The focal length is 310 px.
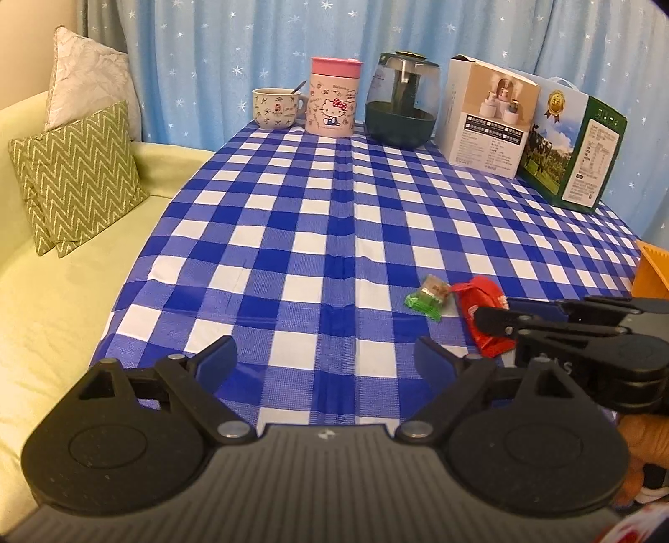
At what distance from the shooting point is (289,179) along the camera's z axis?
1.153 ft

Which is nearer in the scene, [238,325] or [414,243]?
[238,325]

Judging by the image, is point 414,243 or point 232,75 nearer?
point 414,243

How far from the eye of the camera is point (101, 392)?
0.234 ft

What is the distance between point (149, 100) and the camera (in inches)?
34.38

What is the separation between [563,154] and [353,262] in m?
0.408

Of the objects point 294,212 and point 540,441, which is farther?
point 294,212

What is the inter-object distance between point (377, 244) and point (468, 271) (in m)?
0.089

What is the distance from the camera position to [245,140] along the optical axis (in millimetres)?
452

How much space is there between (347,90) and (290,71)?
0.390 metres

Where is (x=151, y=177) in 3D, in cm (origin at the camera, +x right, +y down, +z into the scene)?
(-58.6, -29.1, 90.5)

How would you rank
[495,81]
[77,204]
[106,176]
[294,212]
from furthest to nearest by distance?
[106,176]
[77,204]
[495,81]
[294,212]

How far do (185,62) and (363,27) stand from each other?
582 mm

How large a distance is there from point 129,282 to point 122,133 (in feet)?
2.752

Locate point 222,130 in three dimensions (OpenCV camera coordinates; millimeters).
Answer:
(-338, -436, 913)

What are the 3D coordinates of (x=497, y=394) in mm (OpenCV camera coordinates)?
(52, 40, 79)

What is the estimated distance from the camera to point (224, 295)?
0.707 feet

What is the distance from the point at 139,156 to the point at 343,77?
0.783 m

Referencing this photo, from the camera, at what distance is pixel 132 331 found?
18.1cm

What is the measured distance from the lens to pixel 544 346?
0.121 m

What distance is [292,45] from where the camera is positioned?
67.7 centimetres

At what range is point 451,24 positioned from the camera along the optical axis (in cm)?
55.9

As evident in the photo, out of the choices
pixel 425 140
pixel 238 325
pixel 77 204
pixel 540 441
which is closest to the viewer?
pixel 540 441
